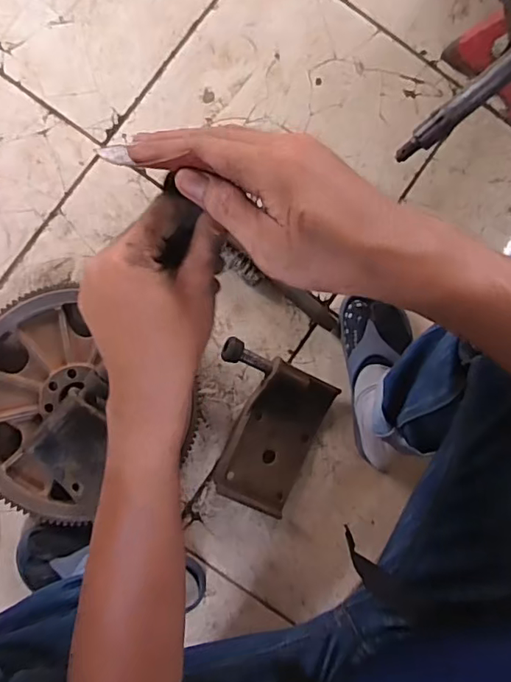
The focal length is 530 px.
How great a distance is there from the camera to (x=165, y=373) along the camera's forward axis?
0.28 m

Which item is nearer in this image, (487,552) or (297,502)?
(487,552)

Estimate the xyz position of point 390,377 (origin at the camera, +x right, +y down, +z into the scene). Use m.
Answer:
(0.150, 0.041, 0.586)

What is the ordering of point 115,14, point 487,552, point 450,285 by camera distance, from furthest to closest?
point 115,14 > point 487,552 > point 450,285

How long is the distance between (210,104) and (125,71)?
13.4 cm

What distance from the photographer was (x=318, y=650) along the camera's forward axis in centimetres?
47.1

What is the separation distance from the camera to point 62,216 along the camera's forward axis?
0.77 metres

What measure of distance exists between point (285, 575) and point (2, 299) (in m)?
0.56

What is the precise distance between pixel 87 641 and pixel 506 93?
0.86 m

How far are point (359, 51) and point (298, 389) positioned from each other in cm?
52.8

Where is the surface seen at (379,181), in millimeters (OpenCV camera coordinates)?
(190, -245, 809)

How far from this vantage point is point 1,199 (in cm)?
76.4

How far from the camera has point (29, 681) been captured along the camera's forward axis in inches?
13.96

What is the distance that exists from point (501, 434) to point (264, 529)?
1.461 ft

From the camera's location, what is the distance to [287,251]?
0.840 feet

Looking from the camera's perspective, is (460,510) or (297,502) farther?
(297,502)

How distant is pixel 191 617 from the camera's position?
2.401 ft

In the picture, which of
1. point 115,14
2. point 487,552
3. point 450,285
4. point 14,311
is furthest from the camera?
point 115,14

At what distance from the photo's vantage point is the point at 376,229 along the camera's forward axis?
25.6 centimetres

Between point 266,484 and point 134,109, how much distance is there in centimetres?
58.0

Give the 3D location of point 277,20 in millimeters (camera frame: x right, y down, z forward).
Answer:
(34, -490, 806)

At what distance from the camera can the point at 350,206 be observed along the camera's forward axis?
254 millimetres
